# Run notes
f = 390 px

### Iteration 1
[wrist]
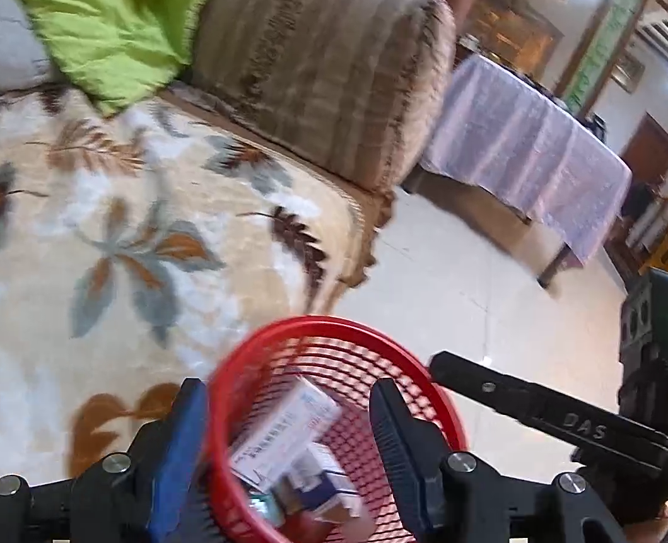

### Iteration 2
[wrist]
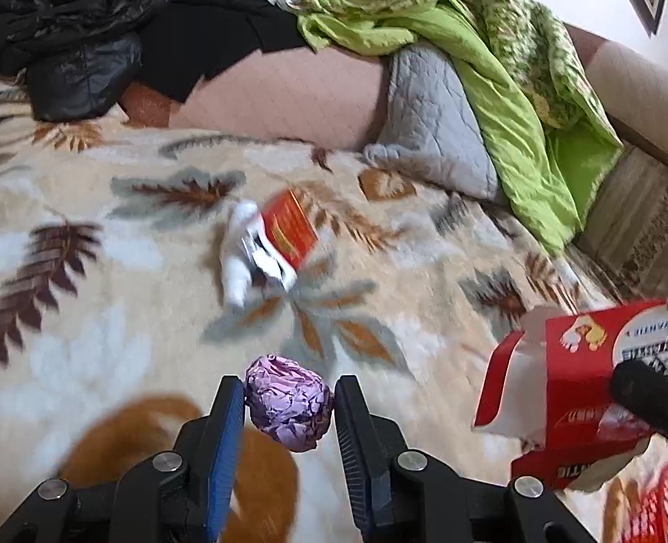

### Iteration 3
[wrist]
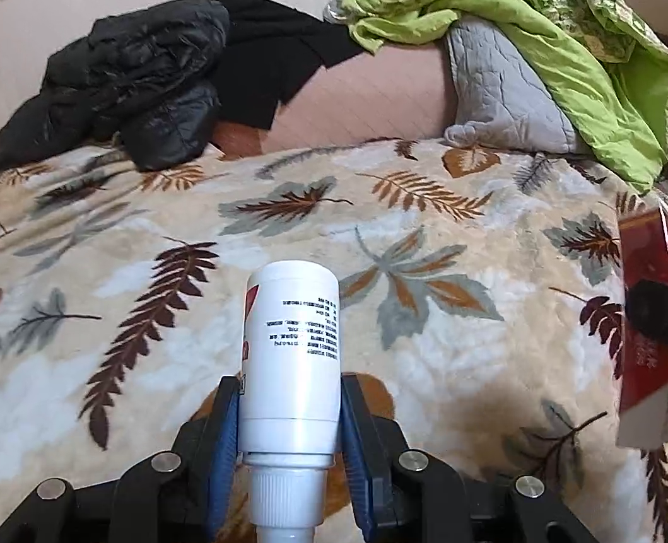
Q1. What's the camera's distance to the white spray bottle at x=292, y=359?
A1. Approximately 0.3 ft.

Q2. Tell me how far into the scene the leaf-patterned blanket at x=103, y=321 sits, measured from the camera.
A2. Approximately 0.9 ft.

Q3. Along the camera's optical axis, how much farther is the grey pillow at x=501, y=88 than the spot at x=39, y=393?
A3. Approximately 1.3 ft.

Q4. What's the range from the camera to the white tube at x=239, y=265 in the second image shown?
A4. Approximately 0.9 ft.

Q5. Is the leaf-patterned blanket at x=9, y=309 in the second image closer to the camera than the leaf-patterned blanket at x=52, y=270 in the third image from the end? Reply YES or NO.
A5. YES.

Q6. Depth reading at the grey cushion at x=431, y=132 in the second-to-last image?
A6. Approximately 2.1 ft.

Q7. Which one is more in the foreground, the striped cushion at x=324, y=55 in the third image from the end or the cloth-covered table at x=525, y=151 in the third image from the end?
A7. The striped cushion.

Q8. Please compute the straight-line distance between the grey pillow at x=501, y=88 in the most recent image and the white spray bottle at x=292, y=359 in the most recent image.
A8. Approximately 2.3 ft.

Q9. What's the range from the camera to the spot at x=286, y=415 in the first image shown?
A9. Approximately 1.1 ft.

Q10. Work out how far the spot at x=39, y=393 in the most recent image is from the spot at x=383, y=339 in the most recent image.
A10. Approximately 0.8 ft.

